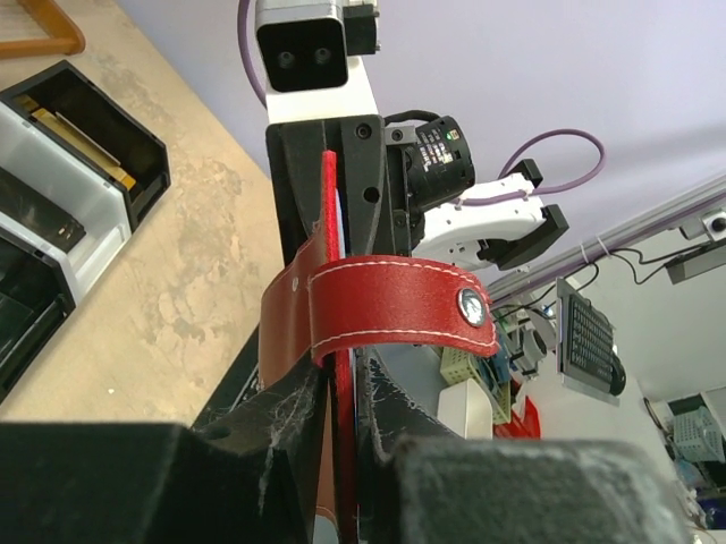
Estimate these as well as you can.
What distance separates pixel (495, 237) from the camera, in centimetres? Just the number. 49.2
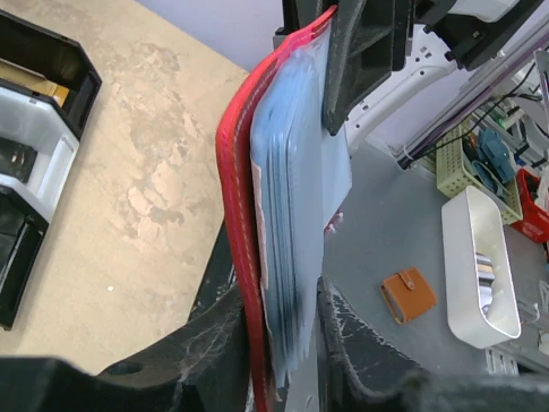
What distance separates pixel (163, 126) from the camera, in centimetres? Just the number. 69.5
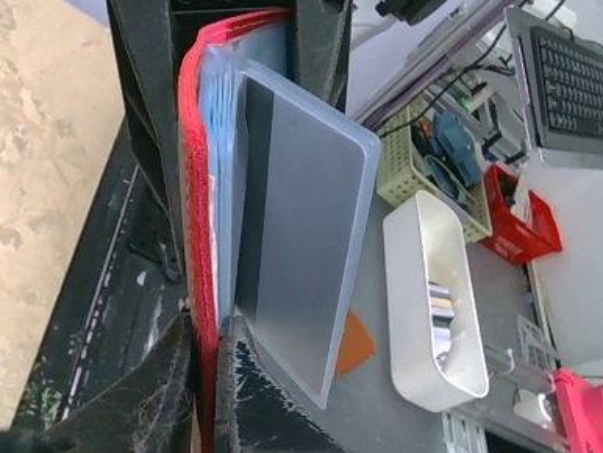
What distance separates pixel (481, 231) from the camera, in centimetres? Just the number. 105.4
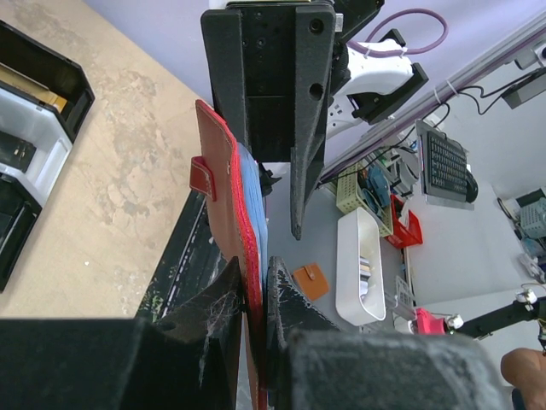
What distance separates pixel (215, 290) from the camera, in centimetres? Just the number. 10.1
